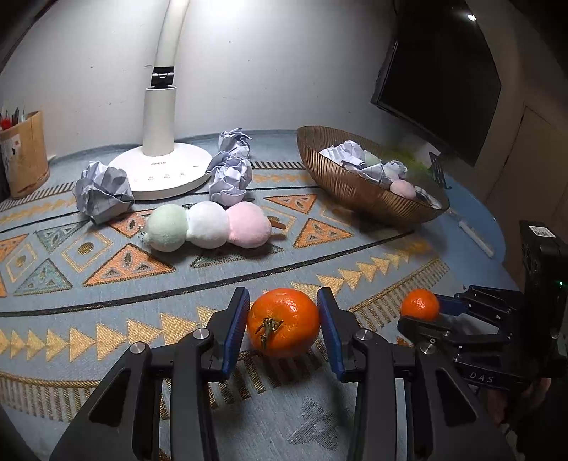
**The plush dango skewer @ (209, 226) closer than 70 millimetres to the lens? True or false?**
false

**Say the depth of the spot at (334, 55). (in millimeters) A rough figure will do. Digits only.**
323

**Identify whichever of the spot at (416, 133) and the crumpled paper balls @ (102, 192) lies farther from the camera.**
spot at (416, 133)

